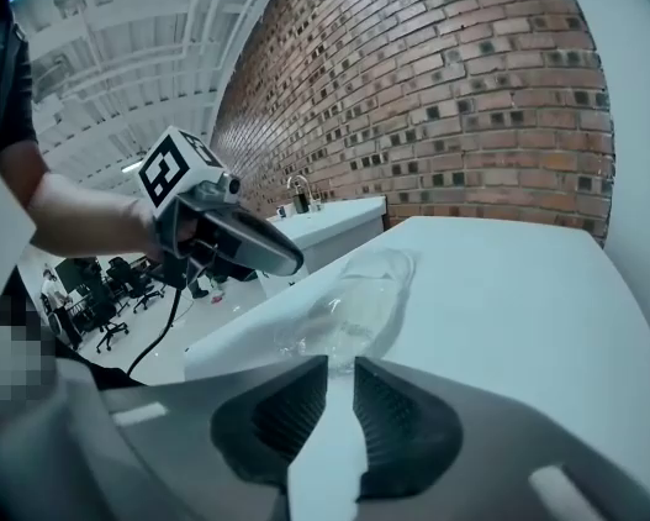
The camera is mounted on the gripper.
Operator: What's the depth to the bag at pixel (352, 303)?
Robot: About 28.1 cm from the camera.
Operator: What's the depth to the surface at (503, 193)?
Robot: About 41.3 cm from the camera.
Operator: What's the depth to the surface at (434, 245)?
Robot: About 39.6 cm from the camera.
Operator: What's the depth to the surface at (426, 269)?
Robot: About 31.4 cm from the camera.
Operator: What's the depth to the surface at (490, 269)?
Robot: About 25.1 cm from the camera.
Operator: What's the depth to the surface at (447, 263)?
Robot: About 31.1 cm from the camera.
